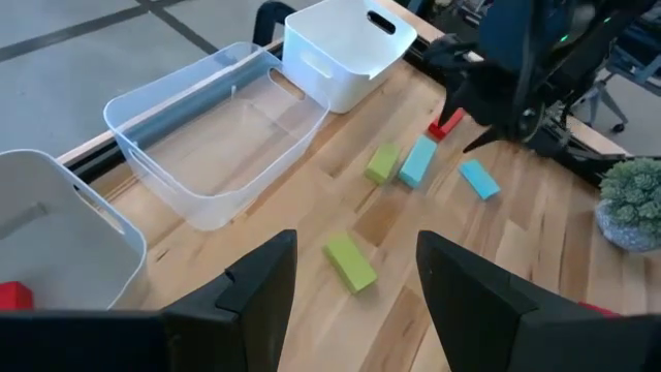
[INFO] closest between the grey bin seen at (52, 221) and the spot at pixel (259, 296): The spot at pixel (259, 296)
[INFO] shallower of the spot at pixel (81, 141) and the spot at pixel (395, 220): The spot at pixel (395, 220)
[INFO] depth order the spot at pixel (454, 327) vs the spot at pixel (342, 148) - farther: The spot at pixel (342, 148)
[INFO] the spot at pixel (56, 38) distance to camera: 146.5 centimetres
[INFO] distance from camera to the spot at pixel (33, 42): 141.6 centimetres
